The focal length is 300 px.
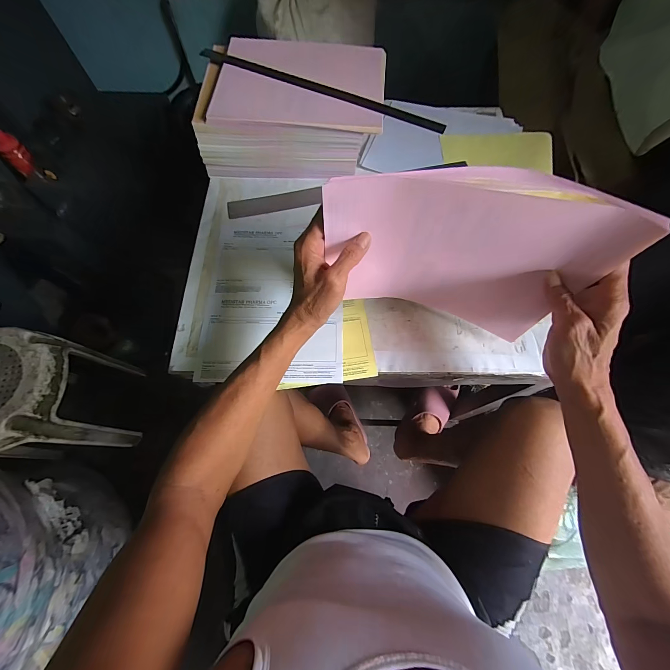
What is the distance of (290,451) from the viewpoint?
0.51 metres

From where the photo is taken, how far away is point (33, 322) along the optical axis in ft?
4.55

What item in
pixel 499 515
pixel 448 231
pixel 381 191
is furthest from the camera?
pixel 499 515

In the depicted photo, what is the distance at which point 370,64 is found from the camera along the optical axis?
1.750ft

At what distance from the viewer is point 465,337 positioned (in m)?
0.45

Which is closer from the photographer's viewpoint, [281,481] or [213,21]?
[281,481]

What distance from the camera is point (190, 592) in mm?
230

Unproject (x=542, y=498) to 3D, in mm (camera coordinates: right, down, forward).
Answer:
(289, 228, 416)

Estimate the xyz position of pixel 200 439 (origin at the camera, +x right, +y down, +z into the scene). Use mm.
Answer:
(-141, 109, 311)

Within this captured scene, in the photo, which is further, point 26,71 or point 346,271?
point 26,71

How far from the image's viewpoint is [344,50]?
55.4cm

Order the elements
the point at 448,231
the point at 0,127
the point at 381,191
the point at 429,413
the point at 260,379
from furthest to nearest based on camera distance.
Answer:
1. the point at 0,127
2. the point at 429,413
3. the point at 260,379
4. the point at 448,231
5. the point at 381,191

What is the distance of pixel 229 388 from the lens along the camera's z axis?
0.33 metres

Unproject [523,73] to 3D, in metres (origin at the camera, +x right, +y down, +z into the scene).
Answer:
(0.530, -0.733, 0.837)

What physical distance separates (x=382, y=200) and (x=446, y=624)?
358mm

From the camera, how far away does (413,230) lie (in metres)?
0.30

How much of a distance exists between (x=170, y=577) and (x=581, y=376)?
1.281 feet

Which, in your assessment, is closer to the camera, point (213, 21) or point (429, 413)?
point (429, 413)

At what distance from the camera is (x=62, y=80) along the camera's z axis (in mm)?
1028

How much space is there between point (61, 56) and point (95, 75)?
16.9 centimetres

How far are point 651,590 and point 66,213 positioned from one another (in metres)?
1.65

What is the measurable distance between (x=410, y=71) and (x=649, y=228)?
144.4 centimetres

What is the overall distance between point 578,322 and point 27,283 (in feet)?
6.18
